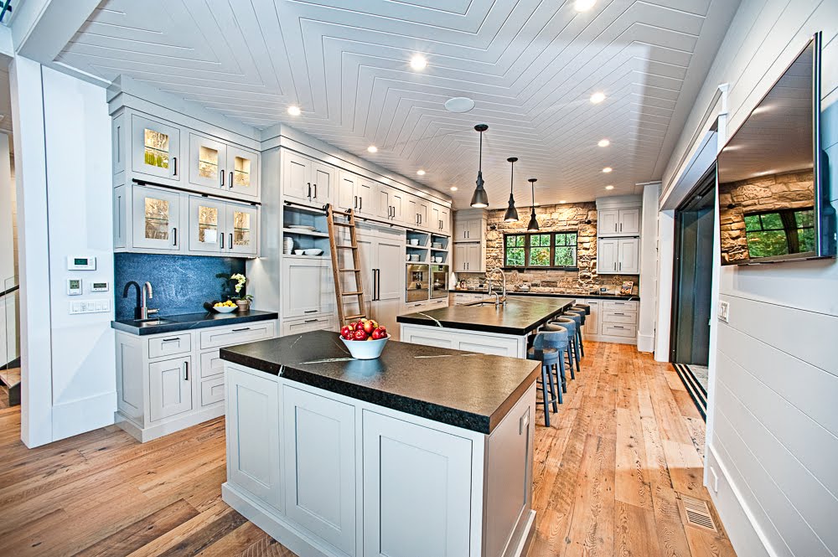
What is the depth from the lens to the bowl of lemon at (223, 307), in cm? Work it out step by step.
Opposite edges: (213, 309), (236, 305)
Actual size across the line of sight ≈ 24.4 cm
Size in the image = sqrt((236 - 213)^2 + (309 - 305)^2) = 23 px
Focal length ≈ 360 px
Distance from the camera = focal length * actual size / size in the image = 360 * 24.4 / 23 = 381.9 cm
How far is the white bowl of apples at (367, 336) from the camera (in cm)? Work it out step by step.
Opposite edges: (339, 338), (388, 338)
Actual size across the line of sight ≈ 25.2 cm
Size in the image = 388 - 339 = 49 px
Distance from the camera = focal length * actual size / size in the image = 360 * 25.2 / 49 = 185.1 cm
